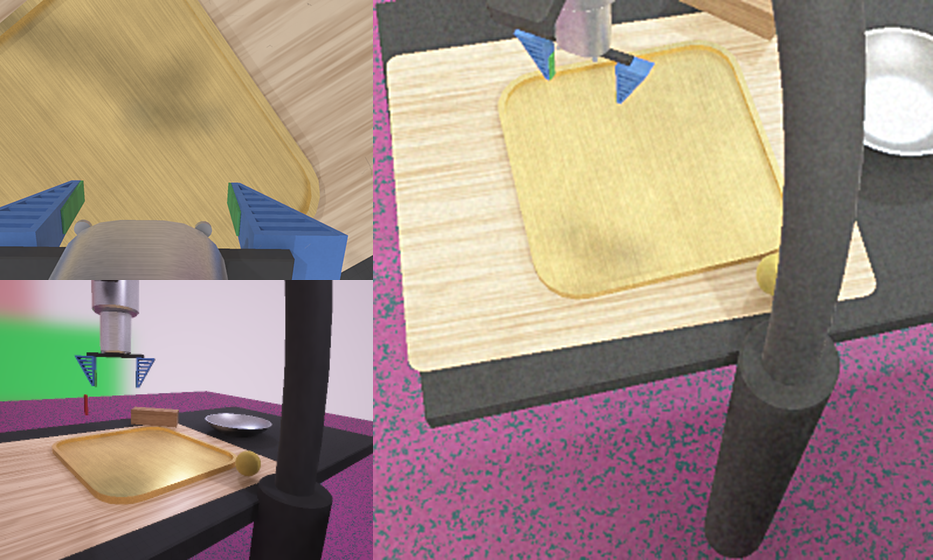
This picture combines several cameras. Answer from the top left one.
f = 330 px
- depth reading for the surface at [122, 149]: 10.7 inches
- direct distance the tray @ [139, 115]–the surface at [323, 99]: 5.8 inches
- depth to the tray @ [139, 115]: 10.4 inches
- camera-to-surface at [118, 10] distance: 9.8 inches
- distance from the surface at [118, 10] to the surface at [323, 33]: 6.2 inches
- the surface at [317, 106] depth estimate: 10.5 inches
- dist the surface at [182, 115] to the surface at [317, 106]: 4.3 inches
